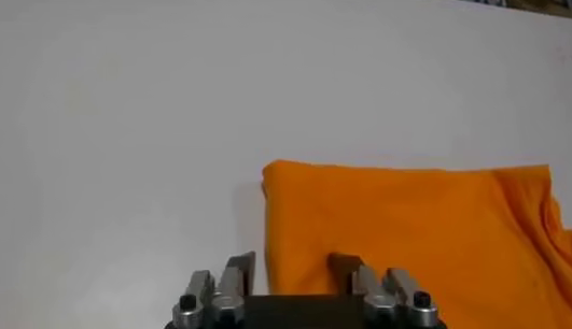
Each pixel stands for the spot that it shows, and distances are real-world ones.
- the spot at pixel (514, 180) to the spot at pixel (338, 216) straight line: 0.170 m
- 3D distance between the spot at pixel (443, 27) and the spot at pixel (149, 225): 0.528 m
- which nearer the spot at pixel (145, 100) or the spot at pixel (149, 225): The spot at pixel (149, 225)
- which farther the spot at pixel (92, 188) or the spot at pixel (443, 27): The spot at pixel (443, 27)
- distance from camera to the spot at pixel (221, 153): 0.284 m
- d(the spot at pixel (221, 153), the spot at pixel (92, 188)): 0.097 m
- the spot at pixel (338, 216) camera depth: 0.259 m
